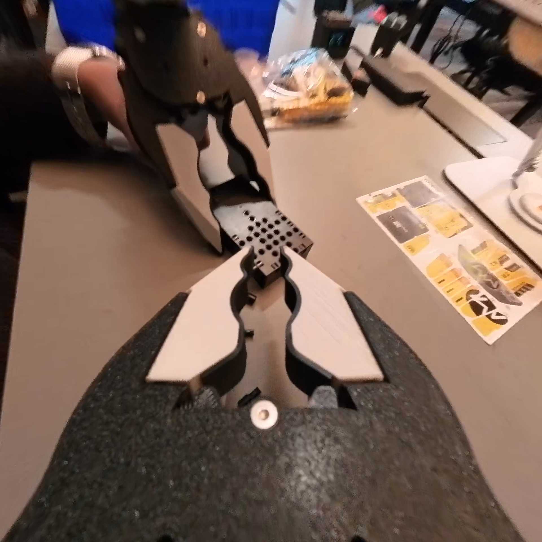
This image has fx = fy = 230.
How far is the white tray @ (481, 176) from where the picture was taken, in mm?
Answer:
around 329 millimetres
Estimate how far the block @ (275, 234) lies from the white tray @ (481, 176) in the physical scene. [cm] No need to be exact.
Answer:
around 34 centimetres
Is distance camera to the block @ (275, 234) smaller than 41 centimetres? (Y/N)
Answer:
Y
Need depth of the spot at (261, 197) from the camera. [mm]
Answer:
around 219 millimetres
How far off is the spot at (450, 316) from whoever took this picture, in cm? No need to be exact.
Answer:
around 21 centimetres
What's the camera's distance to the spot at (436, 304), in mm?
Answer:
around 215 millimetres
